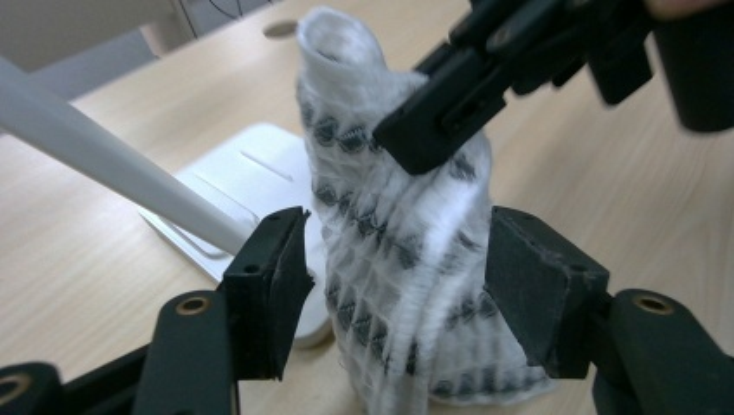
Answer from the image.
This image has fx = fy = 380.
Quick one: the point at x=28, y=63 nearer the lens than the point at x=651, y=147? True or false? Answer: false
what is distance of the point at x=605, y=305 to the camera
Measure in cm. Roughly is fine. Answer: Roughly 7 centimeters.
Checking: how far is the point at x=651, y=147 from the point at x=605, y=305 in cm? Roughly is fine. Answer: Just about 27 centimeters.
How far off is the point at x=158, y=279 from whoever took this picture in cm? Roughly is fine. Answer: Looks like 24 centimeters.
